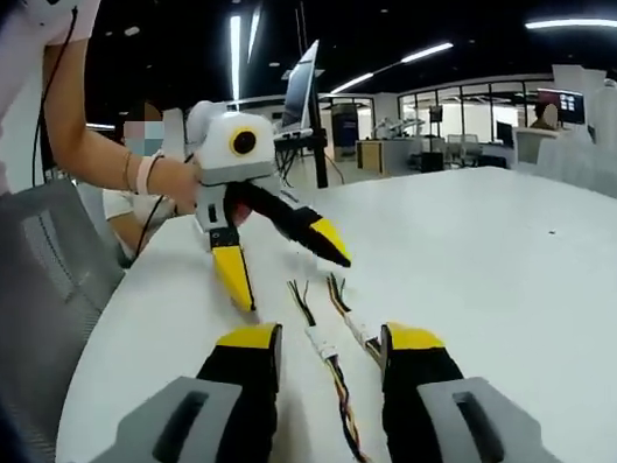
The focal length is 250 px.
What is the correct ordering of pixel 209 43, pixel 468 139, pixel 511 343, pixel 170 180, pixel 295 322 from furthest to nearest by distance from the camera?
pixel 468 139 → pixel 209 43 → pixel 170 180 → pixel 295 322 → pixel 511 343

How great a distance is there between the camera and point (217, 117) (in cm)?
19.5

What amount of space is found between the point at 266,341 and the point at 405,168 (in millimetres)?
5200

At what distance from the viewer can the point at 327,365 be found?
0.14 metres

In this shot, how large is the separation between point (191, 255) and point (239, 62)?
15.109 feet

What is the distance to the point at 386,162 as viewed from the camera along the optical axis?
463.4 centimetres

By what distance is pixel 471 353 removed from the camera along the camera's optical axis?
123 millimetres

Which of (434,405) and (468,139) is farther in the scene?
(468,139)

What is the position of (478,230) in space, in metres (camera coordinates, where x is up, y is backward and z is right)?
(-0.001, -0.291, 0.241)

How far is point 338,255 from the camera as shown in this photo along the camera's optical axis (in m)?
0.20

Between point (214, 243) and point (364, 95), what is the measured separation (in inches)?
244.71

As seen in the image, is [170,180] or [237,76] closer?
[170,180]

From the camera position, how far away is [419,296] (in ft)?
0.63

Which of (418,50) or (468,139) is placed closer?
(418,50)

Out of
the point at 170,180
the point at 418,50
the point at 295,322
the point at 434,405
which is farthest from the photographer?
the point at 418,50

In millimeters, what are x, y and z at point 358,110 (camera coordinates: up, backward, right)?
(2928, -5363, 1182)

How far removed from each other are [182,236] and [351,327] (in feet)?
1.16

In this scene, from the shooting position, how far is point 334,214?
435mm

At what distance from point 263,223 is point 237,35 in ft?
11.65

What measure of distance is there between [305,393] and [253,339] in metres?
0.07

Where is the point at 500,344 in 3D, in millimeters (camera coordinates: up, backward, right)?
(-82, -120, 132)

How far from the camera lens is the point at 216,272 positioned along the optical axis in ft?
0.90

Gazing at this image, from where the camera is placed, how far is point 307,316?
19.2cm
